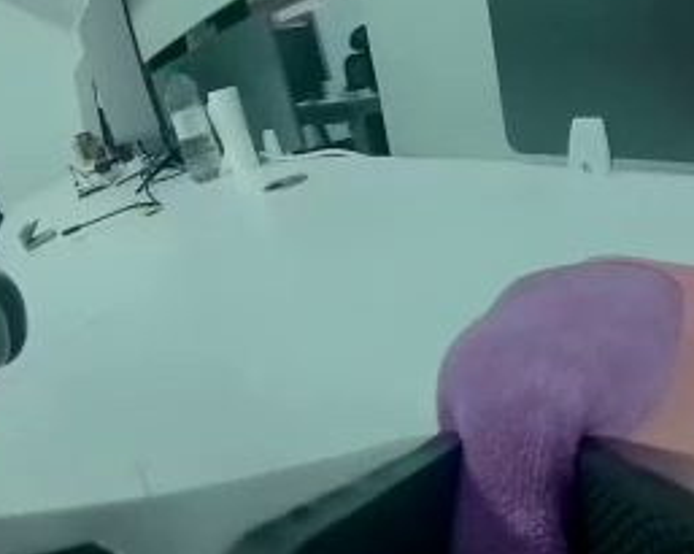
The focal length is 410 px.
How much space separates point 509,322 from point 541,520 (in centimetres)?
5.6

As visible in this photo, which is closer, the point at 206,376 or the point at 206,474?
the point at 206,474

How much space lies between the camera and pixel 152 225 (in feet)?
2.035

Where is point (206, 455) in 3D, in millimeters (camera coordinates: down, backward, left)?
(84, -204, 71)

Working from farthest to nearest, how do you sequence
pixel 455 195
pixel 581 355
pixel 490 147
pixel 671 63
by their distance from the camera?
pixel 490 147
pixel 455 195
pixel 671 63
pixel 581 355

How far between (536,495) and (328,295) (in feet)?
0.714

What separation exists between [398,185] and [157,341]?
284 mm

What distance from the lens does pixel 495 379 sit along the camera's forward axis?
4.19 inches

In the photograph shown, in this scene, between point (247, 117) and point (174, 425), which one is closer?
point (174, 425)

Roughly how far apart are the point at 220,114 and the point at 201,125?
0.043m

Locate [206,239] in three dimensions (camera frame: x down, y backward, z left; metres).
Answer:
(-0.040, -0.489, 0.159)

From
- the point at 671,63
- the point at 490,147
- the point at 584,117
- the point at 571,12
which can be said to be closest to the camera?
the point at 671,63

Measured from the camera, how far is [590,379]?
0.092 meters

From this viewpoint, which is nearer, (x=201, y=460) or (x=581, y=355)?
(x=581, y=355)

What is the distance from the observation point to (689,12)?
195mm

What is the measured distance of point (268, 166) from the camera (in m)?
0.754

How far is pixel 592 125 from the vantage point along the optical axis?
30.8cm

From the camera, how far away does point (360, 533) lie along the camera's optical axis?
7.4 centimetres

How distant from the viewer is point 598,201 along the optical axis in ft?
0.935

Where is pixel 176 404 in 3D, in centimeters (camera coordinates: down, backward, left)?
(7.1, -24.6, 10.0)

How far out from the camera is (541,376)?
9.8 cm

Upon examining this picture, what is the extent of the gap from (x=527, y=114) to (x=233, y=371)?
0.339 meters
